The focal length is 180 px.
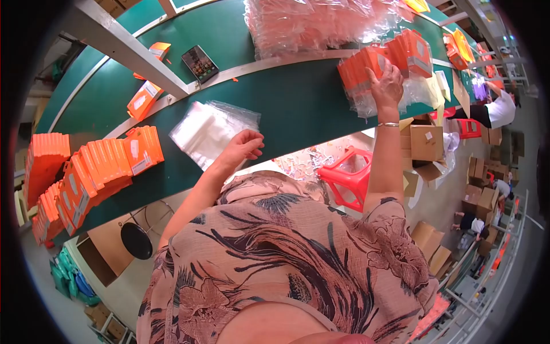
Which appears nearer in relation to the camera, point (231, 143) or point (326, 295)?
point (326, 295)

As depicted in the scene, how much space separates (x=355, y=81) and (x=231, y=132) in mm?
444

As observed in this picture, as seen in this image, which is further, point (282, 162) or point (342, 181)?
point (282, 162)

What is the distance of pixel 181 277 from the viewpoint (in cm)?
16.6

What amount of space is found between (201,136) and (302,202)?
41.7 centimetres

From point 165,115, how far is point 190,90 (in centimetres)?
13.0

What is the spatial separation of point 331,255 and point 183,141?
1.715ft

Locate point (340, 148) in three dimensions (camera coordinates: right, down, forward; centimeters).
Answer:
(54.0, -26.0, 156.3)

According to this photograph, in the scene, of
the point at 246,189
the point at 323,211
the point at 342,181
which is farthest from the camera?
the point at 342,181

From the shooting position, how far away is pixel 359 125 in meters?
0.869

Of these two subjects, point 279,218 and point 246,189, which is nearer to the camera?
point 279,218

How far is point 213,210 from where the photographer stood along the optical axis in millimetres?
250

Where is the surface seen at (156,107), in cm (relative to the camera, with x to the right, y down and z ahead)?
(-44.6, -24.5, 47.5)

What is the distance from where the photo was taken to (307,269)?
6.17 inches

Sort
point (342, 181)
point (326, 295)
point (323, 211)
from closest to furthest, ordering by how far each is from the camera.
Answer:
point (326, 295)
point (323, 211)
point (342, 181)

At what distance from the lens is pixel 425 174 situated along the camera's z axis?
189.3 centimetres

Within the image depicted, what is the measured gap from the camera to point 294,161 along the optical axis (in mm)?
1475

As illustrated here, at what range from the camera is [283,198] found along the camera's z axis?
0.868ft

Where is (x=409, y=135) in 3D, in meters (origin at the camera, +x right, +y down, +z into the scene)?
(1.189, -0.377, 1.297)

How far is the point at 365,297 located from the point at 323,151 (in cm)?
146.6

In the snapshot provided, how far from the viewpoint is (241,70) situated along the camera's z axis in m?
0.500

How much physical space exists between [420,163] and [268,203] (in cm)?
223.1

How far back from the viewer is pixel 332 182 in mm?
1397
